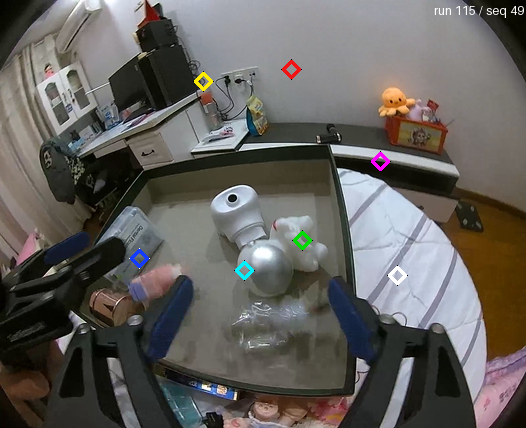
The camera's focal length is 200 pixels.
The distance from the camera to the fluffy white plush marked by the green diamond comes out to 0.15 meters.
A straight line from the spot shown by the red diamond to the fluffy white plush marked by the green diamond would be 1.14 meters long.
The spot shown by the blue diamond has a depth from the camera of 0.21 meters.
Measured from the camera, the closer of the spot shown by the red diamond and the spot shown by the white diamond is the spot shown by the white diamond.
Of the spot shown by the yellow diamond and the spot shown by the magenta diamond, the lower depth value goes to the spot shown by the magenta diamond.
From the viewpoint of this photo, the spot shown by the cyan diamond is 0.15 meters away.
